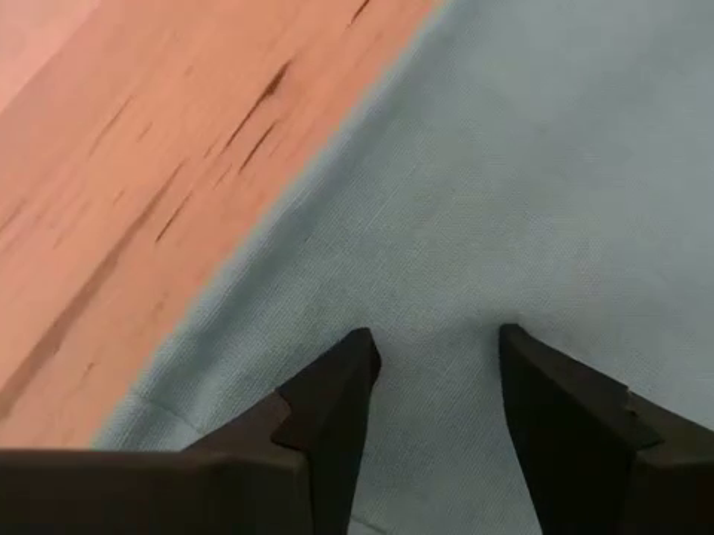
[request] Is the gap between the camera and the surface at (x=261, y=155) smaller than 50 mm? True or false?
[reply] False.
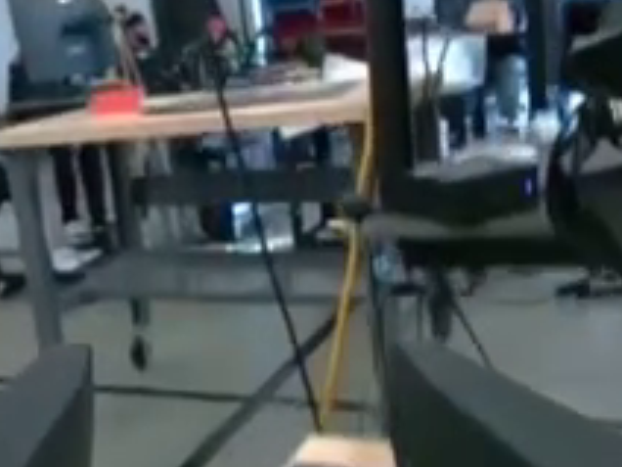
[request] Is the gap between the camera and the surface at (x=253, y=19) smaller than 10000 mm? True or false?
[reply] True.
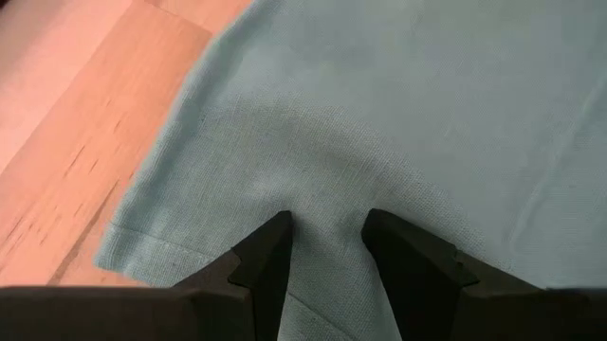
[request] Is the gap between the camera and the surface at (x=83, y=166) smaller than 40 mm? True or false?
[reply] False.
